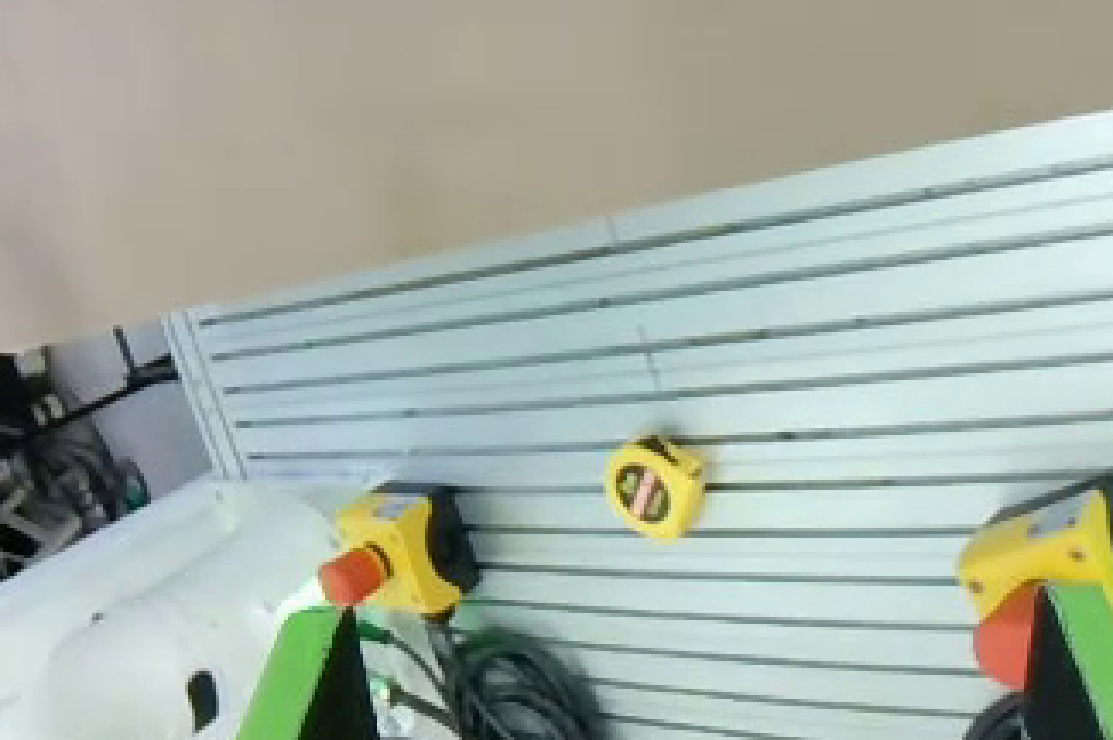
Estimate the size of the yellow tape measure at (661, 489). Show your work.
Actual size ≈ 6.0 cm
Edges: (609, 464), (698, 508)
Apparent size = √((698 - 609)² + (508 - 464)²) = 99 px
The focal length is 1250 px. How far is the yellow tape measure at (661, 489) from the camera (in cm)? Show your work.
Depth = focal length × actual size / apparent size = 1250 × 6.0 / 99 = 75.8 cm
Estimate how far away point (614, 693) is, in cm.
84.0
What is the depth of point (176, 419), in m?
2.645
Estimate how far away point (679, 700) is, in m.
0.809
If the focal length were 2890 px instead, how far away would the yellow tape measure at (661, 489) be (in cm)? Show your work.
Depth = focal length × actual size / apparent size = 2890 × 6.0 / 99 = 175.2 cm
